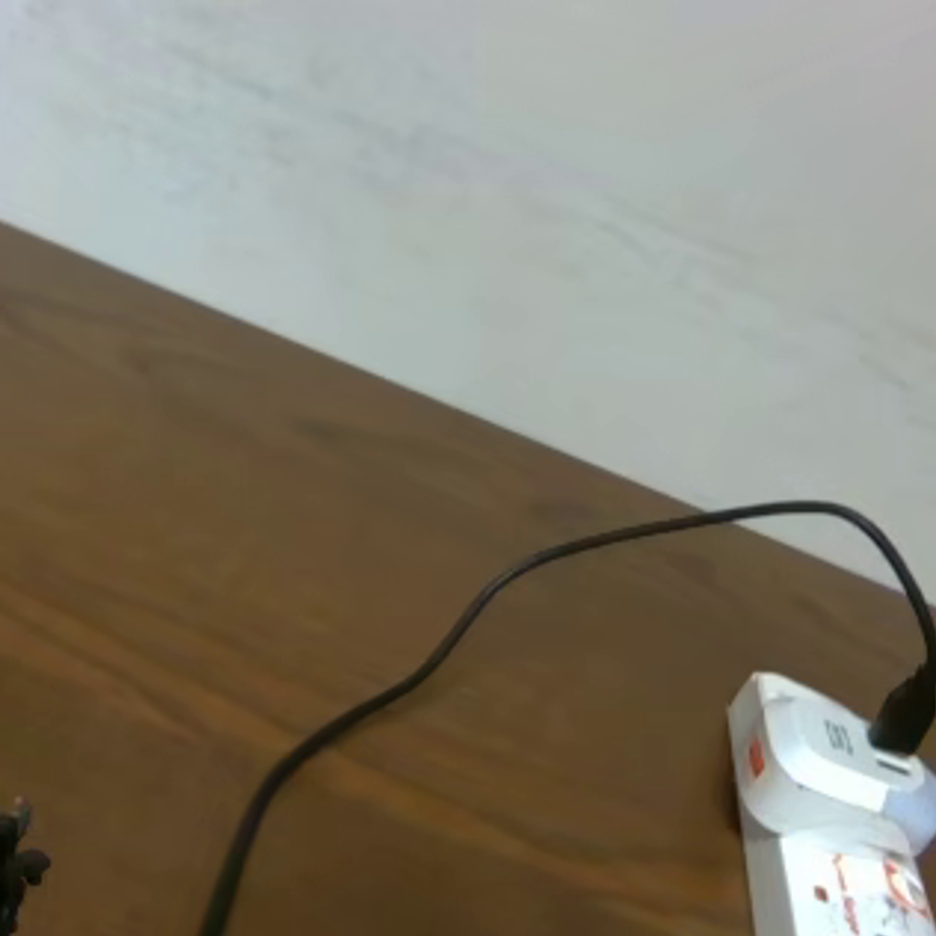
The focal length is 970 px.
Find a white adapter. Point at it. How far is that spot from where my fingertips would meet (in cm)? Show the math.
Where the fingertips would meet: at (469, 881), depth ~ 9.5 cm
White adapter: at (845, 801), depth ~ 33.5 cm
Ahead = object depth - fingertip depth = 33.5 - 9.5 = 24.0 cm
Right of the fingertips ~ 13.1 cm
Down from the fingertips ~ 6.1 cm
Total distance = sqrt(ahead**2 + right**2 + down**2) = sqrt(24.0**2 + 13.1**2 + 6.1**2) = 28.0 cm
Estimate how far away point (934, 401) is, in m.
0.571
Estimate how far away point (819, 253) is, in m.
0.542
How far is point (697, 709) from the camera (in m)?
0.425
